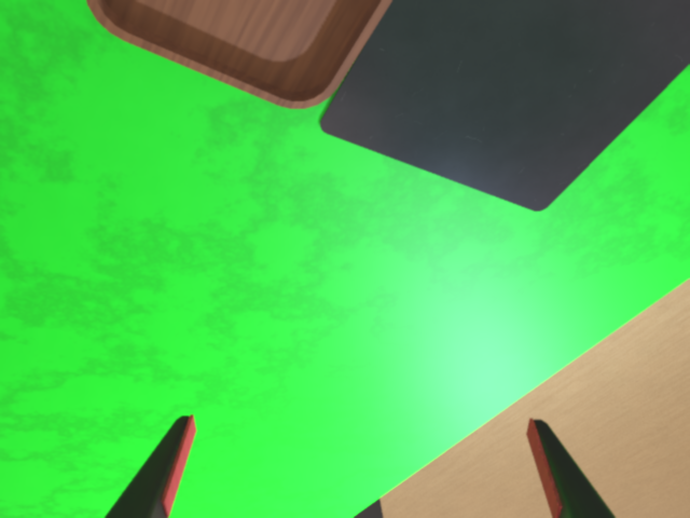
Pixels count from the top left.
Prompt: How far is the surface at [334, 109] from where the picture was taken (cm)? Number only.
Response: 37.0

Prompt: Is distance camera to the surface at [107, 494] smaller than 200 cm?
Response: Yes.

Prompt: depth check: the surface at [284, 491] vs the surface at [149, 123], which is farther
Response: surface at [284, 491]

